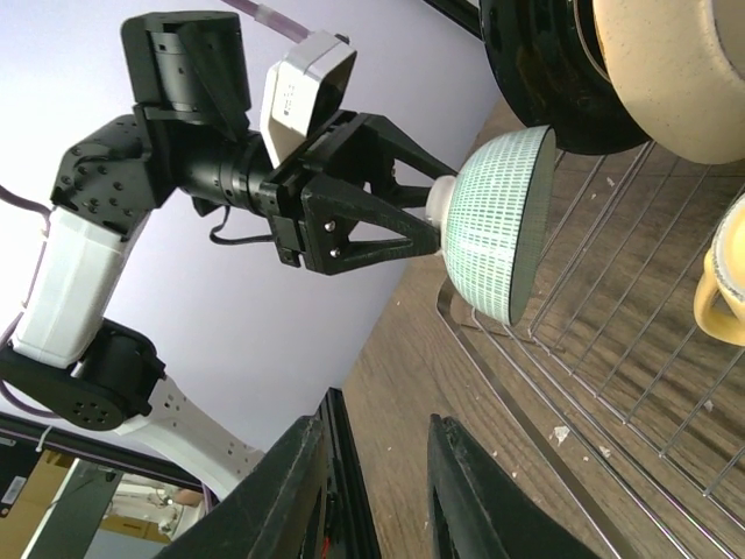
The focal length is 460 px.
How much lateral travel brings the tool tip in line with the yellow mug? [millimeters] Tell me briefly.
Probably 119 millimeters to the right.
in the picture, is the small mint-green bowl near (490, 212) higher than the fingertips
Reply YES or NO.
YES.
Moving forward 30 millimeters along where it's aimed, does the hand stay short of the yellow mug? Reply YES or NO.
YES.
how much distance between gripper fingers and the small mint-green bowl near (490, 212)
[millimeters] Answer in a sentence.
The fingertips are 147 millimeters from the small mint-green bowl.
